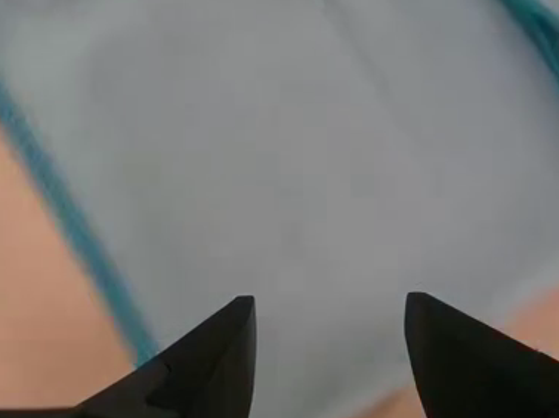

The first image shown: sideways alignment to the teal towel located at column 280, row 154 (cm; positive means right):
-1
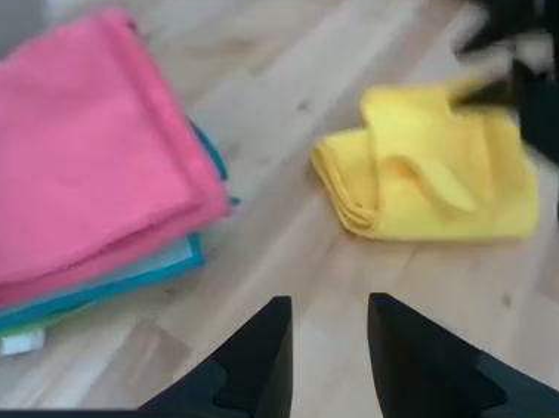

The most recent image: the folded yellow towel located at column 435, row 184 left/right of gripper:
right
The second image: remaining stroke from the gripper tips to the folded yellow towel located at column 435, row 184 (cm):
24
